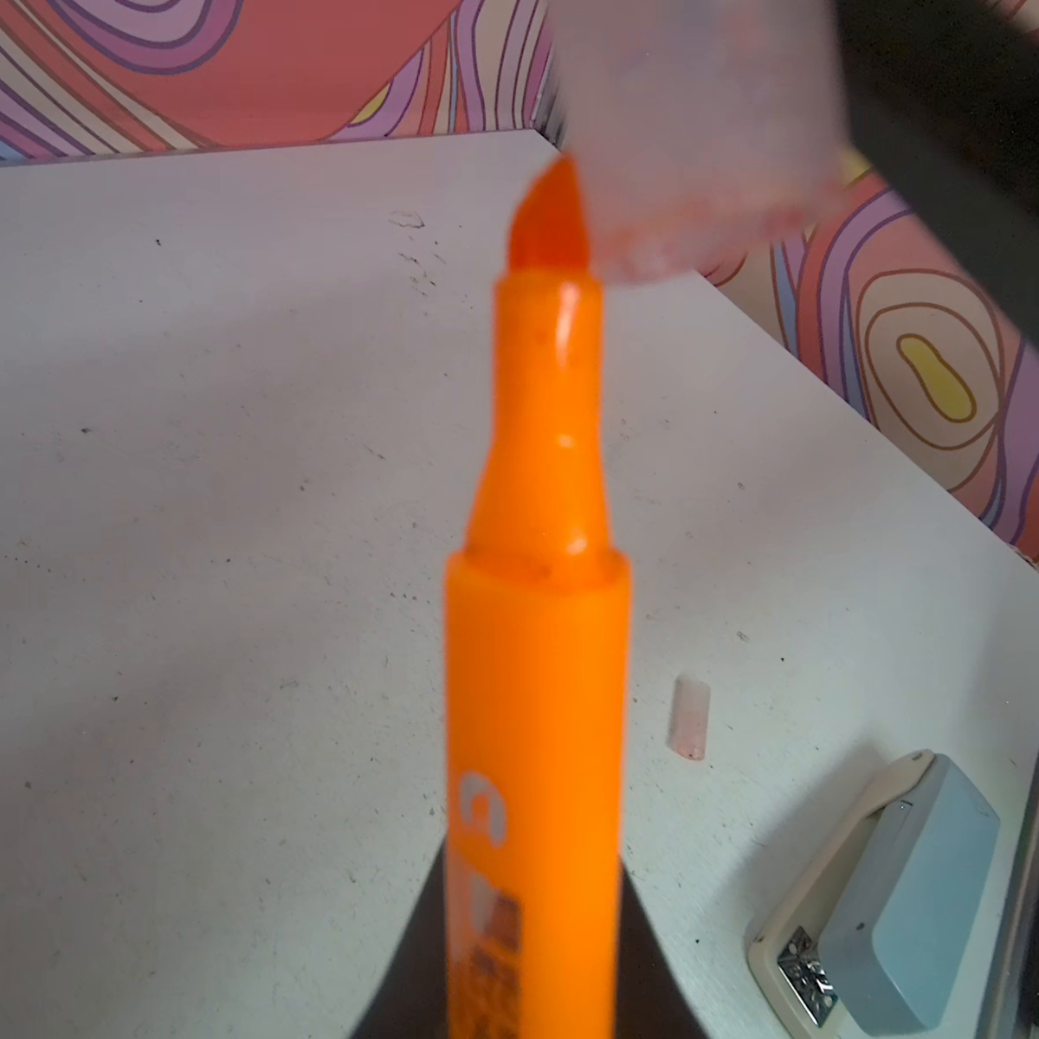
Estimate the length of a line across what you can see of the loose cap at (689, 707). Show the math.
Real span ≈ 4.1 cm
Edges: (685, 758), (692, 678)
Apparent span = √((692 − 685)² + (758 − 678)²) = 80 px
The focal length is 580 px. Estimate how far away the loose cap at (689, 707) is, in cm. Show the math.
Distance = focal length × real span / apparent span = 580 × 4.1 / 80 = 29.7 cm
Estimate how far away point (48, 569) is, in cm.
25.4
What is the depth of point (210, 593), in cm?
27.1
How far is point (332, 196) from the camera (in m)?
0.480
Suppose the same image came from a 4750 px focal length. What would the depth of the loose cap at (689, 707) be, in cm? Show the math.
Distance = focal length × real span / apparent span = 4750 × 4.1 / 80 = 243.4 cm
